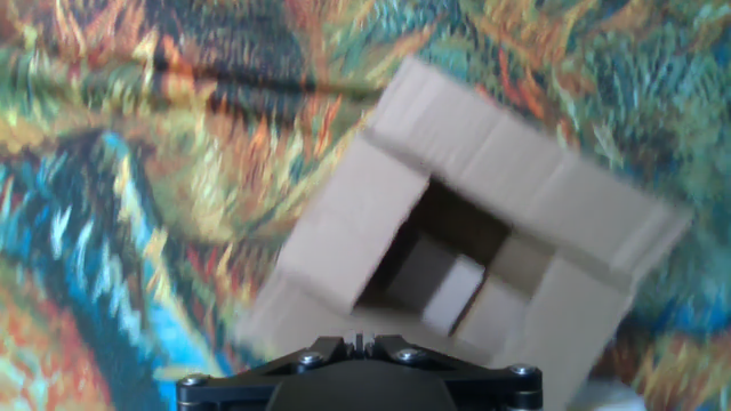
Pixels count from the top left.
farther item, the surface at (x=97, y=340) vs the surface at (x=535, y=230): the surface at (x=97, y=340)
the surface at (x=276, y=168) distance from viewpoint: 47 centimetres
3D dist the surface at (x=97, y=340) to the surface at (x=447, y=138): 37 centimetres
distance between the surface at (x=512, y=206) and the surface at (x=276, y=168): 23 centimetres
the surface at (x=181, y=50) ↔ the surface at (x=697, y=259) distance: 50 centimetres
